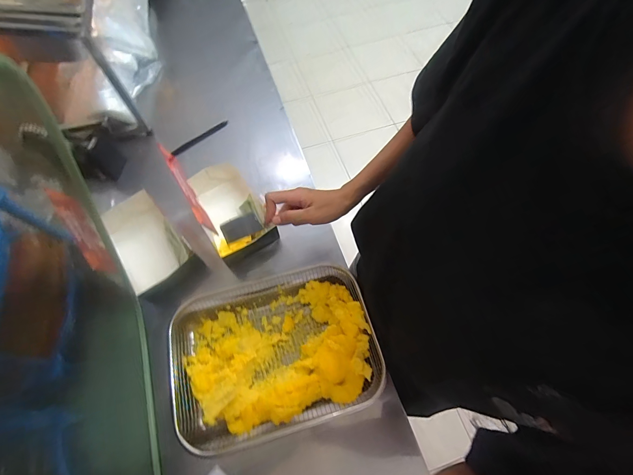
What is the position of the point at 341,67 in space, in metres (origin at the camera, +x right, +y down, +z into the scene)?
(0.153, -1.052, 1.881)

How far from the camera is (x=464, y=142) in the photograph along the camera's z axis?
441mm

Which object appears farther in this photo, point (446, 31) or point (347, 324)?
point (446, 31)

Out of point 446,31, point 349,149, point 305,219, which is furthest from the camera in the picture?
point 446,31

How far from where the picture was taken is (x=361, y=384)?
0.438 m

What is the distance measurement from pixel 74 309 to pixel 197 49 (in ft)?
2.993

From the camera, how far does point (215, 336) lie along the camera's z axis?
48.9 centimetres

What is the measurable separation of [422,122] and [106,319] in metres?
0.609

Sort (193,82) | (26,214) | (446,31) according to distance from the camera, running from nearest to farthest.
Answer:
(26,214) → (193,82) → (446,31)

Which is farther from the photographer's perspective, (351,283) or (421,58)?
(421,58)

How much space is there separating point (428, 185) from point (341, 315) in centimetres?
24.0

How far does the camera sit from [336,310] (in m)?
0.465

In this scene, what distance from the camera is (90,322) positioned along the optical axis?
0.511m

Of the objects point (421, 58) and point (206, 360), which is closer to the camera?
point (206, 360)

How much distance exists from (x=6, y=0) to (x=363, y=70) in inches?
66.46

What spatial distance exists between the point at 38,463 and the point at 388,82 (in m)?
2.024

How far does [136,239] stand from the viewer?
1.941ft

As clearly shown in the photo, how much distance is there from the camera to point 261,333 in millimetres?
491

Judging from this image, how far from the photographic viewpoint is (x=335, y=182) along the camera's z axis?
172.5 centimetres

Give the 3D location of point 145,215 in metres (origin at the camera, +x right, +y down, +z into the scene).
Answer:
(-0.334, -0.042, 0.592)

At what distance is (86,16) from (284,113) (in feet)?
1.244

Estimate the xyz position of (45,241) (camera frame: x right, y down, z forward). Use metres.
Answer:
(-0.458, 0.006, 0.513)

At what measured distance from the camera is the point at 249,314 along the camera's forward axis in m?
0.506
